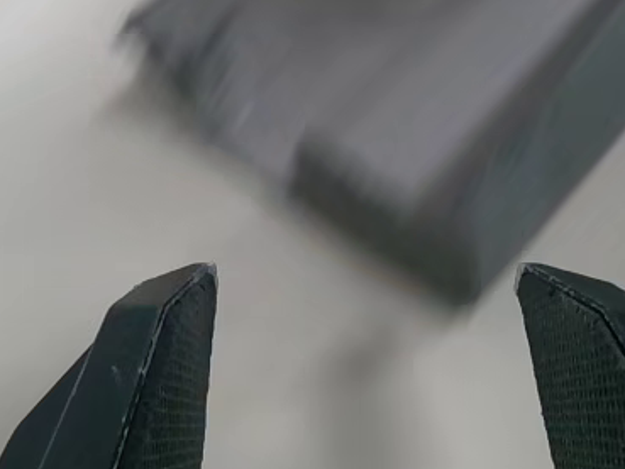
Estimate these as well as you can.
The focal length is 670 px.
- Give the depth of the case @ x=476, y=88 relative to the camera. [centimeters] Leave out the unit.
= 18.3
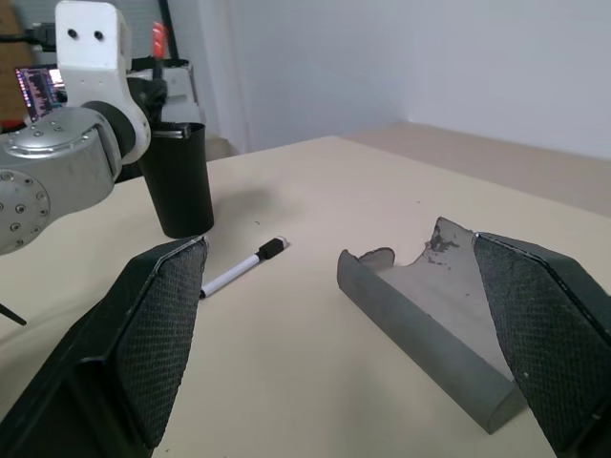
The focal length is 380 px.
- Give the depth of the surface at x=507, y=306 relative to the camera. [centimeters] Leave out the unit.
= 8.2
